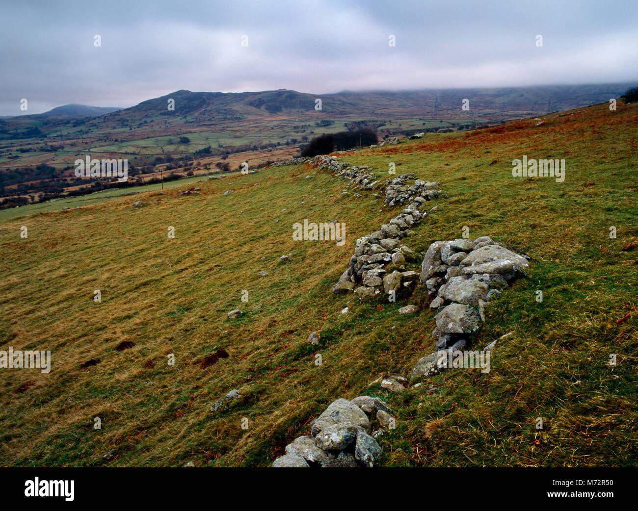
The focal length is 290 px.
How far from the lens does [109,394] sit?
10.2m

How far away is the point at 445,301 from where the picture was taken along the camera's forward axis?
305 inches

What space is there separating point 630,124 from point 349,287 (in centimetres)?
3262

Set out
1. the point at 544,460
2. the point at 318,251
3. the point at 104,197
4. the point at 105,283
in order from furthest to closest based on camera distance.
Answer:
1. the point at 104,197
2. the point at 105,283
3. the point at 318,251
4. the point at 544,460

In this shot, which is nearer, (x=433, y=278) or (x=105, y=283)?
(x=433, y=278)

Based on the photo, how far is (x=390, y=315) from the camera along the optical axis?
9.09m

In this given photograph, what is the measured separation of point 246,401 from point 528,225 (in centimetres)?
1168

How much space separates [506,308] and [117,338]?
51.9ft

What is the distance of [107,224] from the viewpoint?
37.1 m

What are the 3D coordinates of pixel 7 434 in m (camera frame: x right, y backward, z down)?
(-10.28, -9.47, 5.92)

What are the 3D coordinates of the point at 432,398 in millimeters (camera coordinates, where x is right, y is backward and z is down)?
(2106, -5340, 2673)

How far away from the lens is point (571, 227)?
32.7 ft

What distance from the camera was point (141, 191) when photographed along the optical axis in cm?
5719

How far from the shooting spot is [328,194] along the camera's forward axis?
27.8m

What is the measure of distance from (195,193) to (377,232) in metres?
41.3

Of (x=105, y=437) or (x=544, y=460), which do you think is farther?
(x=105, y=437)

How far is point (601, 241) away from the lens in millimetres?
8758

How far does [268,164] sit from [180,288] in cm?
5028

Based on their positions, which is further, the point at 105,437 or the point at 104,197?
the point at 104,197

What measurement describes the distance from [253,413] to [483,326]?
19.7ft

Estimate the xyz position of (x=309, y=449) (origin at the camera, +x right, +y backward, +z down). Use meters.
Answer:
(-0.15, -4.64, 3.15)

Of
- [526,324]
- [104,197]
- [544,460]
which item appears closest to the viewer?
[544,460]

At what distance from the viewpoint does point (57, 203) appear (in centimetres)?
5575
